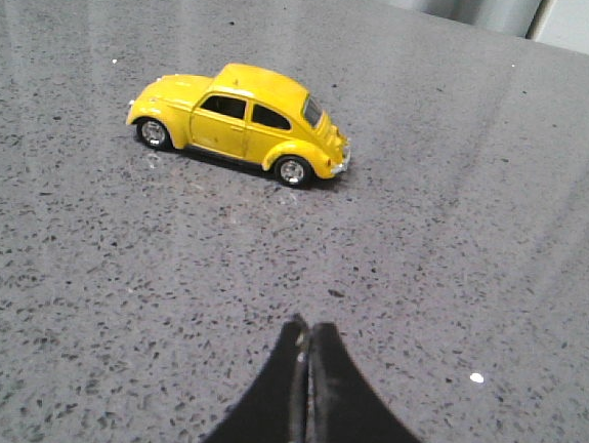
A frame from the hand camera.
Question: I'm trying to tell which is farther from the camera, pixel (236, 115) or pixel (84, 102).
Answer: pixel (84, 102)

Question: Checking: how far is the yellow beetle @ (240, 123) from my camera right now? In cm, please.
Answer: 23.4 cm

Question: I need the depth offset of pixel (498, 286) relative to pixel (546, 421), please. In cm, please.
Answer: 5.1 cm

